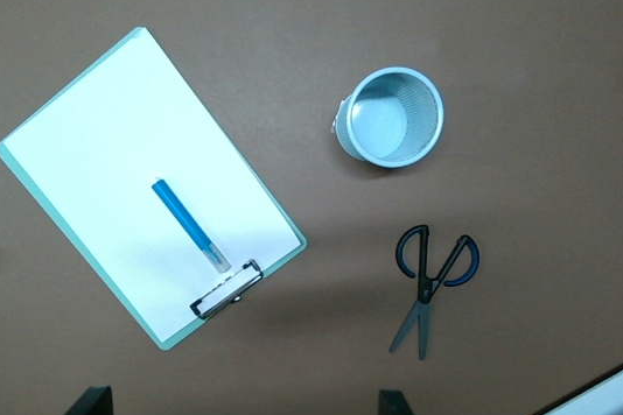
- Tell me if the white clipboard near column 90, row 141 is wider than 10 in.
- No.
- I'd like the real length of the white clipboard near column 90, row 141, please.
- 12.2 in.
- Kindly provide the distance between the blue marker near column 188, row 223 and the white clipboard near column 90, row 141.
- 5.7 in.
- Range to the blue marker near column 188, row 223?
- 20.2 in.
